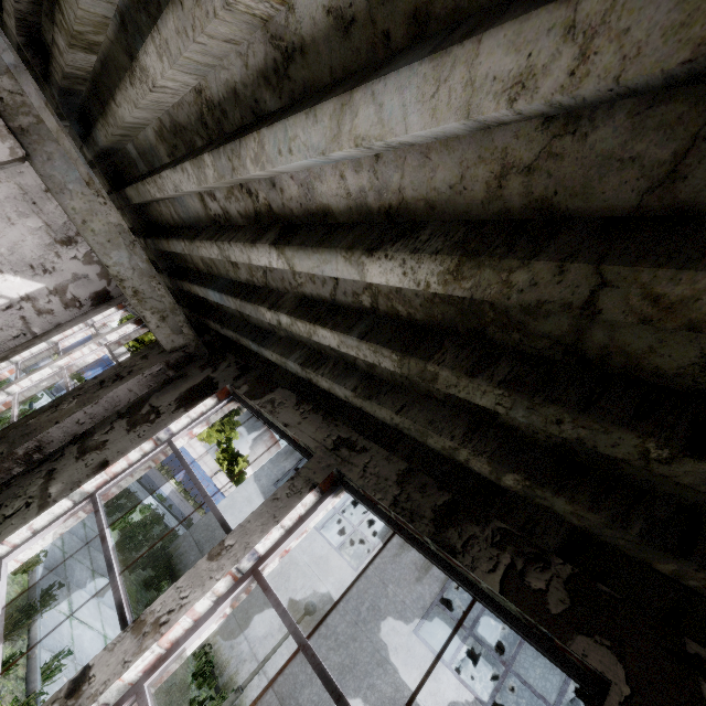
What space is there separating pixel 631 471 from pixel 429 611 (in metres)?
11.4

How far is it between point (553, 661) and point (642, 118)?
2054 mm

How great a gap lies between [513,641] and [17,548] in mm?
18981

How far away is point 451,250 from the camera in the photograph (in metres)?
1.18

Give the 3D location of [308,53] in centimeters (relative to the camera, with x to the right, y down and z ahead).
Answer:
(-17, -112, 132)

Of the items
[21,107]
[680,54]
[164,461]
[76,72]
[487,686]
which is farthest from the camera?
[164,461]

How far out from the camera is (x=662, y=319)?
833mm

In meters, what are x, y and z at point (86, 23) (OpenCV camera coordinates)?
(-1.69, -2.09, 2.24)

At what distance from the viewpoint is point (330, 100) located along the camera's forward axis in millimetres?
1160

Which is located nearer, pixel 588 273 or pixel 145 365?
pixel 588 273

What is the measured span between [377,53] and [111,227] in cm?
381

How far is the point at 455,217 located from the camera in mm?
1268

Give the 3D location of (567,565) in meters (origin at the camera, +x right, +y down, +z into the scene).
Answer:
(1.04, 1.03, 1.71)

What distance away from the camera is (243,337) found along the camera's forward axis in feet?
12.0

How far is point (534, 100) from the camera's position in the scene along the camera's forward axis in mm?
771

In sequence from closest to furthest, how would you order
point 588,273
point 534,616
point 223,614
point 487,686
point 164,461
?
point 588,273 → point 534,616 → point 223,614 → point 487,686 → point 164,461

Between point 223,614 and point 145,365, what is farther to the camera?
point 145,365

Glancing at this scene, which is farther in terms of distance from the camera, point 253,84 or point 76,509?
point 76,509

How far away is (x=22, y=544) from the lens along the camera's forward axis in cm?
308

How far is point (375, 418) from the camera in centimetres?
281

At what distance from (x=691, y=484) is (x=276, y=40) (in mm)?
2089

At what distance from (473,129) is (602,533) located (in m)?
1.56

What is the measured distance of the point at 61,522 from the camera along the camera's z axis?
3219 millimetres
